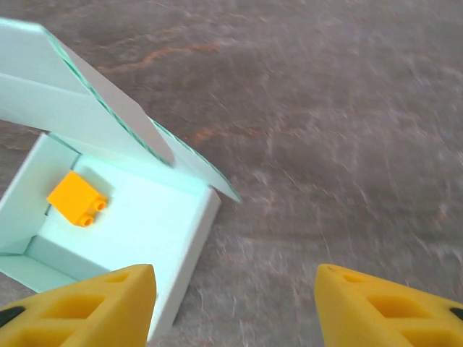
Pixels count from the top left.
> Which way should the paper box at (156, 182) slide to reach the nearer side edge of the photo, right or left?
left
> If the camera had to dodge the small orange studded block at (74, 198), which way should it dodge, right or left?
right
> Counting pixel columns from the left edge, does the small orange studded block at (74, 198) come after the middle column?
no
